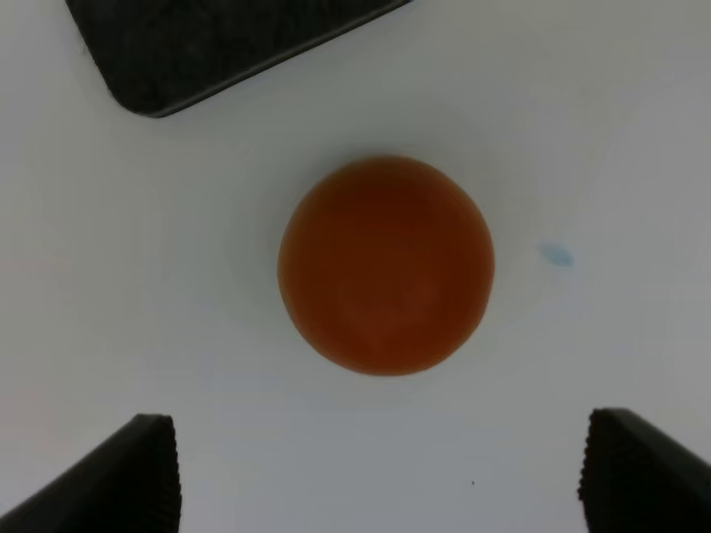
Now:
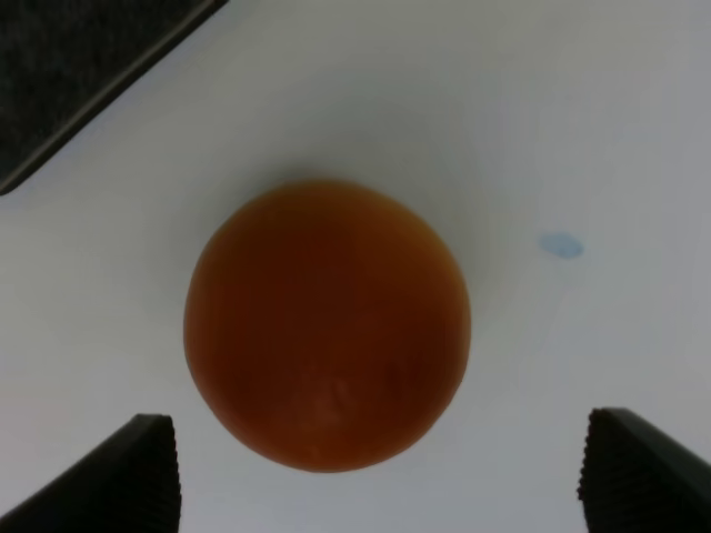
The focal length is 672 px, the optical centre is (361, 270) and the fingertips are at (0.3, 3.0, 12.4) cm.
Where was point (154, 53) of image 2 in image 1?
[313, 43]
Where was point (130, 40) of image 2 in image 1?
[304, 29]
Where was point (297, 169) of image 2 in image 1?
[374, 150]
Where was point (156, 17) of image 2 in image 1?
[326, 18]
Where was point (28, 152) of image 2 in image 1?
[205, 86]
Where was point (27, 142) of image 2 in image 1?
[207, 80]
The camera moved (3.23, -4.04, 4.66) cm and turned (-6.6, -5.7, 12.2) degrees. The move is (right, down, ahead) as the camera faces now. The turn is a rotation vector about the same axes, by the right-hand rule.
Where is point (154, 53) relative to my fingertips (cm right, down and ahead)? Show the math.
Match in image 1: (313, 43)
Lens distortion: small
Corrected for the turn = (313, 43) rotated by (6.6, 5.7, -12.2) degrees = (322, -36)
Shift in x = 322 − 154 = 168 px
Pixels from centre = 322 − 361 = -39 px
Depth = (focal length × move right − pixels from centre × move ahead) / shift = (672 × 3.23 − (-39) × 4.66) / 168 = (2170.56 − (-181.74)) / 168 = 2352.3 / 168 = 14.0 cm
Right of the camera = (x − centre x) × depth / focal length = (154 − 361) × 14.0 / 672 = -4.3 cm
Down from the camera = (y − centre y) × depth / focal length = (53 − 270) × 14.0 / 672 = -4.5 cm
Offset = (right, down, depth) − fingertips = (-4.3, -4.5, 14.0) − (0.3, 3.0, 12.4) = (-4.6, -7.5, 1.6) cm
Between the fingers? no
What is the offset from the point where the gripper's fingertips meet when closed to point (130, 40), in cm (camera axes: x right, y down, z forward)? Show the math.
Match in image 1: (304, 29)
Lens distortion: small
Corrected for the turn = (304, 29) rotated by (6.6, 5.7, -12.2) degrees = (309, -48)
Shift in x = 309 − 130 = 179 px
Pixels from centre = 309 − 361 = -52 px
Depth = (focal length × move right − pixels from centre × move ahead) / shift = (672 × 3.23 − (-52) × 4.66) / 179 = (2170.56 − (-242.32)) / 179 = 2412.88 / 179 = 13.5 cm
Right of the camera = (x − centre x) × depth / focal length = (130 − 361) × 13.5 / 672 = -4.6 cm
Down from the camera = (y − centre y) × depth / focal length = (40 − 270) × 13.5 / 672 = -4.6 cm
Offset = (right, down, depth) − fingertips = (-4.6, -4.6, 13.5) − (0.3, 3.0, 12.4) = (-4.9, -7.6, 1.1) cm
Between the fingers? no
